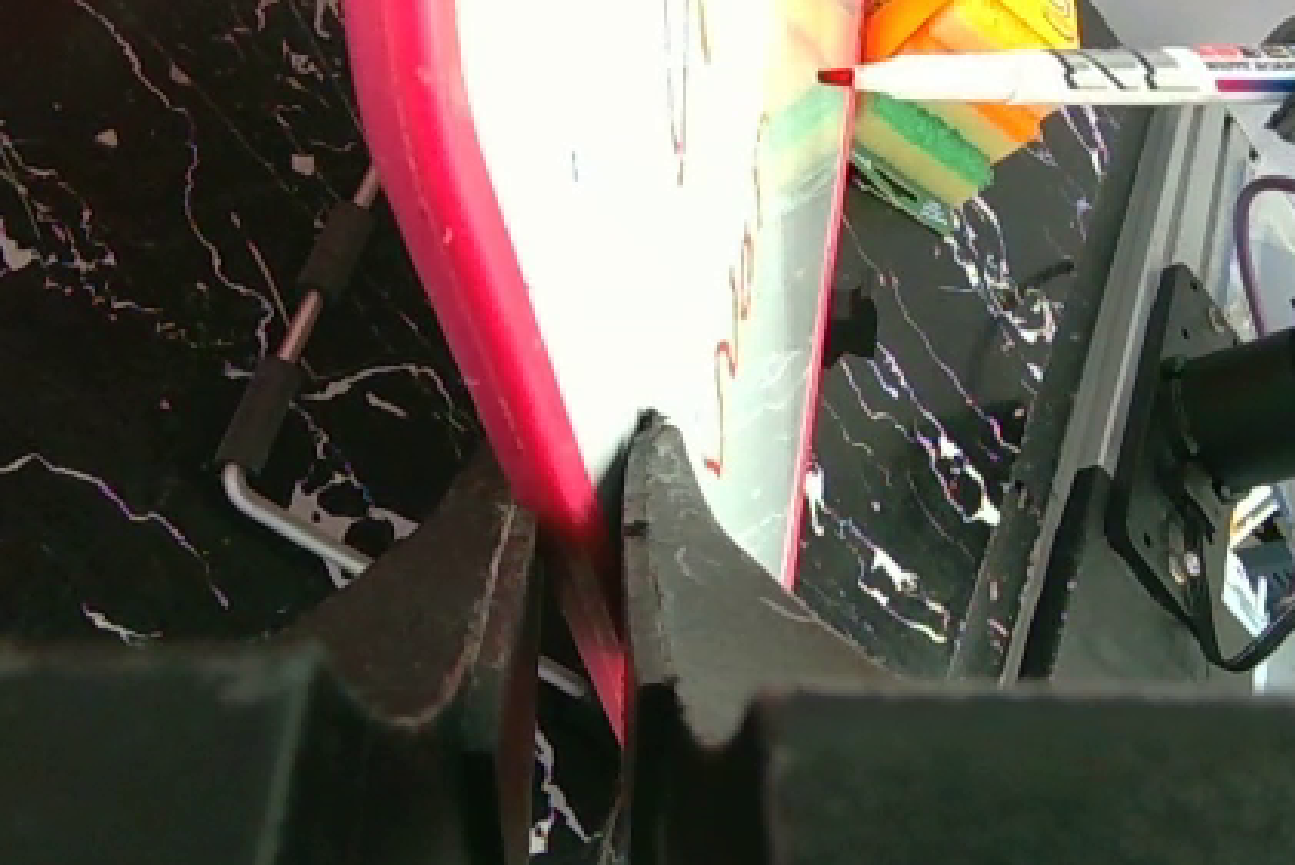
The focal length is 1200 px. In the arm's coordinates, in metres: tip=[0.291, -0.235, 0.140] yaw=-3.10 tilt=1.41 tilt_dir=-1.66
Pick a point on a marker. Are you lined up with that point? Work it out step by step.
Marker: at (1032, 75)
Going straight down, the gripper lands at: (573, 455)
Offset right in the image ≈ 0.085 m
Offset up in the image ≈ 0.086 m
Image right, in the arm's axes = (cos(yaw), sin(yaw)) = (cos(-3.10), sin(-3.10)) = (-0.999, -0.042)
Image up, in the arm's axes = (-sin(yaw), cos(yaw)) = (0.042, -0.999)
Move = offset right × image right + offset up × image up = 0.085 × (-0.999, -0.042) + 0.086 × (0.042, -0.999) = (-0.081, -0.089) m
Target = tip + move = (0.291, -0.235) + (-0.081, -0.089) = (0.210, -0.324) m
Length of the move = √((-0.081)² + (-0.089)²) = 0.120 m
Lined up (within 0.02 m)? 0.120 ≥ 0.02, so no
